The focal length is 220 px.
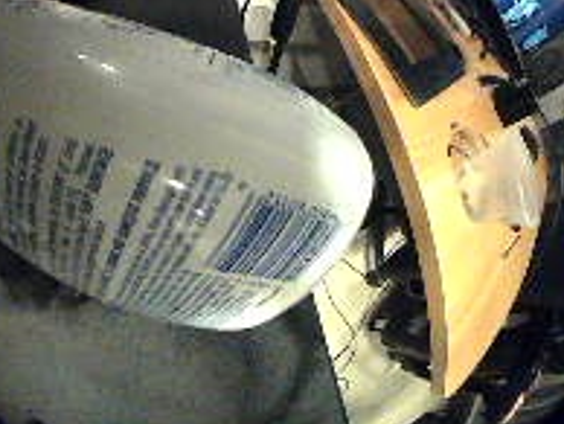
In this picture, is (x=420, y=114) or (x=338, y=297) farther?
(x=338, y=297)

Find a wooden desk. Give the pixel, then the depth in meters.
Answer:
(434, 181), 0.206 meters

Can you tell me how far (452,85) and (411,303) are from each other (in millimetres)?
1044

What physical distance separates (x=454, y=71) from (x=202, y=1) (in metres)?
0.412

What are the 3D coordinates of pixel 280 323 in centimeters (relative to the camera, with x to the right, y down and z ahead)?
(0.0, 6.8, 13.1)

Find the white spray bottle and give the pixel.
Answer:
[126,152]

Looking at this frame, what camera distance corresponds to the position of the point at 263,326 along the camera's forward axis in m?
0.128

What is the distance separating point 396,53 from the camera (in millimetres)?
197

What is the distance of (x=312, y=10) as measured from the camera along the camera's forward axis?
38.5 centimetres

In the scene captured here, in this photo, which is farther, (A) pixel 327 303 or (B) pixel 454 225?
(A) pixel 327 303

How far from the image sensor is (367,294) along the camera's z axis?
1.128m

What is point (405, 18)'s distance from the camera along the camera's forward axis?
0.230m

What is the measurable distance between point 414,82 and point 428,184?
120 mm

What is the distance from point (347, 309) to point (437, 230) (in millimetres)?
1010

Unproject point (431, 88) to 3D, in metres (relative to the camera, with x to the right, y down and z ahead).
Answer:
(0.197, -0.138, 0.215)

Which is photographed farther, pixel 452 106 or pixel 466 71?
pixel 466 71

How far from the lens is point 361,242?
1123 millimetres

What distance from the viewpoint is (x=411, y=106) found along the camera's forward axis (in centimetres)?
20.5

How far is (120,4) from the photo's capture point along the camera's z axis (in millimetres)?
88
